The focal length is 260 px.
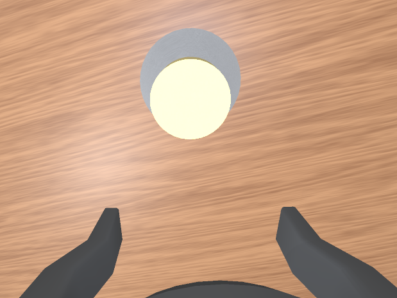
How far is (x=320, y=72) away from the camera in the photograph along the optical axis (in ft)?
0.76

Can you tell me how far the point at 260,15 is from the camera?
21.2cm

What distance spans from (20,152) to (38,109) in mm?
55

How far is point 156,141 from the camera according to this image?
0.25 metres

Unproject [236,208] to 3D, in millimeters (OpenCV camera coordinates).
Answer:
(40, 64, 285)

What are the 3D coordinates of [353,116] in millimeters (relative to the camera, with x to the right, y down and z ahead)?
(141, -30, 249)

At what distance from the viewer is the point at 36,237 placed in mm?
294

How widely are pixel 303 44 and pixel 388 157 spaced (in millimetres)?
143

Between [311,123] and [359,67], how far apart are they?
5.8 cm

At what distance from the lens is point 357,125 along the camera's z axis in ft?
0.83

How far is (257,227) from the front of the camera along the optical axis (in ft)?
0.97

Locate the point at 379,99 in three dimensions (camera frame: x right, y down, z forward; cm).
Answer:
(16.0, -4.4, 24.4)

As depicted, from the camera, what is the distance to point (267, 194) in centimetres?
28.0

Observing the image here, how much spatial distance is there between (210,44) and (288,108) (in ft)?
0.48

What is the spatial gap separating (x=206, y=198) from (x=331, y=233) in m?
0.15

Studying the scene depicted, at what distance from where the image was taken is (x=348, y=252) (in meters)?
0.31

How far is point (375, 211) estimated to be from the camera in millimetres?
292

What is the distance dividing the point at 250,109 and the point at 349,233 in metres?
0.19
